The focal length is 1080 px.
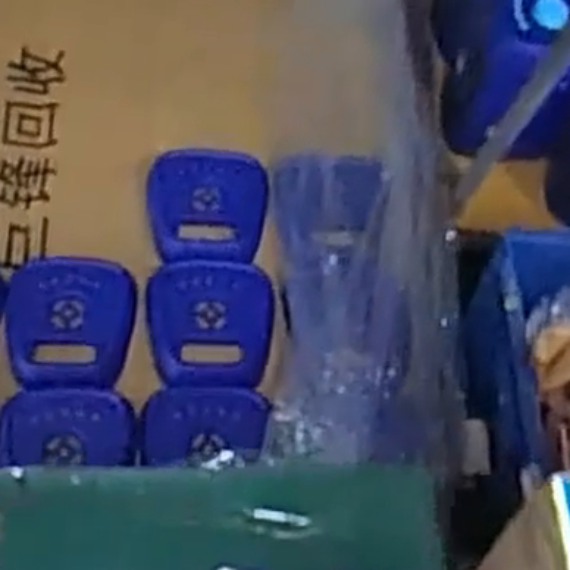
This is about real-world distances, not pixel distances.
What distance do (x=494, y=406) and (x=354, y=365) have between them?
0.178m

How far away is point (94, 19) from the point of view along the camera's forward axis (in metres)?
1.916

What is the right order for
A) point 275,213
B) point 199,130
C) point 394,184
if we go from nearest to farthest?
point 275,213, point 394,184, point 199,130

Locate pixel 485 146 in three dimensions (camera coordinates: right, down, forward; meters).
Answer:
(0.291, -0.203, 1.591)

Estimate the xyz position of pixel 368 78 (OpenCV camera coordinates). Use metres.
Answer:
(0.144, -0.357, 1.871)

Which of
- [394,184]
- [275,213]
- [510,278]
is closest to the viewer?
[510,278]

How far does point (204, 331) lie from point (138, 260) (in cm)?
13.9

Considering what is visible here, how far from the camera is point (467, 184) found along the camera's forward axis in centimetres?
162.8

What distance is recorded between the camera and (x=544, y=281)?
1436 millimetres

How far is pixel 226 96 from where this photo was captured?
6.188 ft

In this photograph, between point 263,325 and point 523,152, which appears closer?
point 263,325

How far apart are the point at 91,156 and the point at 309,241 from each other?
1.157 feet

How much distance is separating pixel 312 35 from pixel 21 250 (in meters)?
0.713

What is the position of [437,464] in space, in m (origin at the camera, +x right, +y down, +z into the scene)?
(0.190, 0.225, 1.404)

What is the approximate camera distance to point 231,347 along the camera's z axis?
4.676 ft

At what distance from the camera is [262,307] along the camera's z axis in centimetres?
145.0

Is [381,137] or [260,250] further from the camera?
[381,137]

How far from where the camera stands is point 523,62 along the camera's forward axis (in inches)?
64.75

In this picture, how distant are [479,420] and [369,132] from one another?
0.628 meters

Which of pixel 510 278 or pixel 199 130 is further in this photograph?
pixel 199 130

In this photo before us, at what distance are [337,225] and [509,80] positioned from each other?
1.209ft

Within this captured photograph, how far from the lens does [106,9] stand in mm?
1933

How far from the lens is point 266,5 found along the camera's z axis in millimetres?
1941
